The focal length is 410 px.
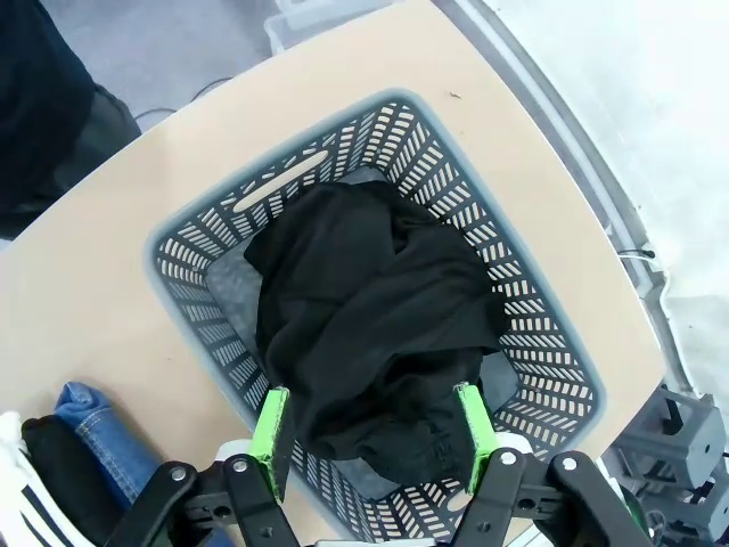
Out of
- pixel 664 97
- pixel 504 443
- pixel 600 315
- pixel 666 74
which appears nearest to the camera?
pixel 504 443

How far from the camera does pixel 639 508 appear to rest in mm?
538

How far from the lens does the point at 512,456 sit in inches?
4.01

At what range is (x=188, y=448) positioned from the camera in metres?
0.342

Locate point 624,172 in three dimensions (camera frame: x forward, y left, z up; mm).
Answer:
(1359, -1030, 406)

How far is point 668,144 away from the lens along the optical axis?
1105 mm

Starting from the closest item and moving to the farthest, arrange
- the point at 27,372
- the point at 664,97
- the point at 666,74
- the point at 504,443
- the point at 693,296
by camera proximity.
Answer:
the point at 504,443 → the point at 27,372 → the point at 666,74 → the point at 664,97 → the point at 693,296

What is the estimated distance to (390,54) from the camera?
416 mm

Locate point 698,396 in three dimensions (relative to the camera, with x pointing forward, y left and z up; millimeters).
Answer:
(1368, -1532, -548)

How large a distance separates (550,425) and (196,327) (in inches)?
11.47

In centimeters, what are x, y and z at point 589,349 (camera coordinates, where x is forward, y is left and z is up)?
(42.4, -26.3, -8.5)

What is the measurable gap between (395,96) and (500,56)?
1529 mm

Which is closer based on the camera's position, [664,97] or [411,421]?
[411,421]

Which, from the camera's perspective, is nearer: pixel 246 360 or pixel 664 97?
pixel 246 360

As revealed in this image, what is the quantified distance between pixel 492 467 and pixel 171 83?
1.522 metres

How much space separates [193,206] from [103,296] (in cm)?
18.2

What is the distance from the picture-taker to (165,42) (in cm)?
124.0

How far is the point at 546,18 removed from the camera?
1.255 m

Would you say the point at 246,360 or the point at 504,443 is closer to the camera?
the point at 504,443

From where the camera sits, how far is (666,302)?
138.3 centimetres

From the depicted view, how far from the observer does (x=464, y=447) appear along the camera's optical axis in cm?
12.4

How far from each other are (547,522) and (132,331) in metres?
0.367

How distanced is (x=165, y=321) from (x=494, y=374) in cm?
32.4
